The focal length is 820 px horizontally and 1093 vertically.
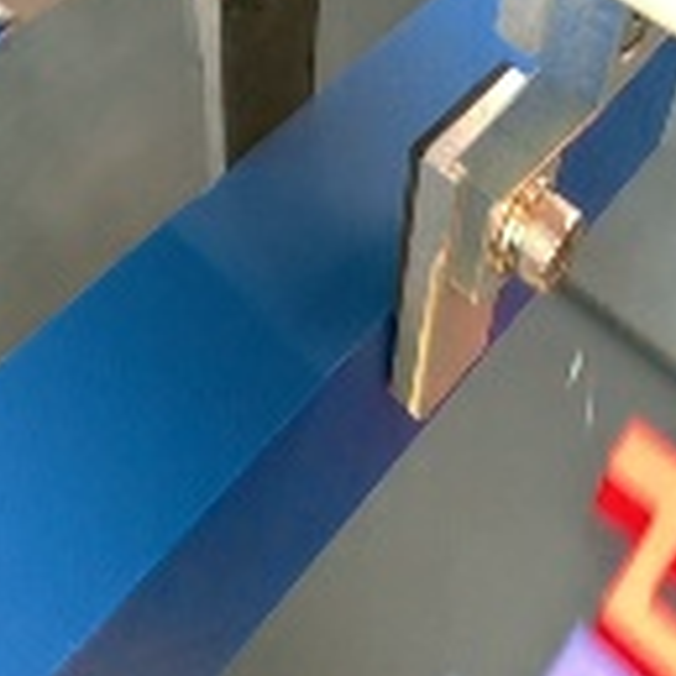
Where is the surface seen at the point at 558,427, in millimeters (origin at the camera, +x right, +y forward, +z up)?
(135, 512, -42)

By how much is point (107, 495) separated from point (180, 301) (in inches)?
1.27

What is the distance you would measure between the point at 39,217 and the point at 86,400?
0.310 metres

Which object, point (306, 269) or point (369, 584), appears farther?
point (369, 584)

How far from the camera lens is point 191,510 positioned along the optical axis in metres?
0.121

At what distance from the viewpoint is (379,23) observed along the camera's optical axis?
0.567 m

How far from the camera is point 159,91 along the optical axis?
46.0 centimetres

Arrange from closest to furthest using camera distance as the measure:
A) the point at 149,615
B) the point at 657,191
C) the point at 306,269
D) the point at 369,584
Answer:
the point at 149,615, the point at 306,269, the point at 369,584, the point at 657,191

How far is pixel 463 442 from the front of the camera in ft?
1.645

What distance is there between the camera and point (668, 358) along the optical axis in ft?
1.767

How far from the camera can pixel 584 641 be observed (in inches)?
15.89

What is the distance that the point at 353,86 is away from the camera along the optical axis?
17.9cm

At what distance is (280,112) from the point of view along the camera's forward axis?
173 mm

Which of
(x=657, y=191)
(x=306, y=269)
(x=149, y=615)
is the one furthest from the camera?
(x=657, y=191)

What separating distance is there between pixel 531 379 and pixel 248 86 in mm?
399

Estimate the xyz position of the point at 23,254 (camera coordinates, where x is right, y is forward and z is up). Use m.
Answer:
(-0.158, 0.407, 0.031)

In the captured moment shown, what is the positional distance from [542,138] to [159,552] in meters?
0.071

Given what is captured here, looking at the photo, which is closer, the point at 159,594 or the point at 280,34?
the point at 159,594

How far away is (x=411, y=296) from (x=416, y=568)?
13.19 inches

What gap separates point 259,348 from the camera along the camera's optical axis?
13.8cm

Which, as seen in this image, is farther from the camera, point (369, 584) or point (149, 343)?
point (369, 584)

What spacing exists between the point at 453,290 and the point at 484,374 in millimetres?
404

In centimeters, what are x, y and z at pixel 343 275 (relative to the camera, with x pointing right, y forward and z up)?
(0.1, 14.9, 0.8)
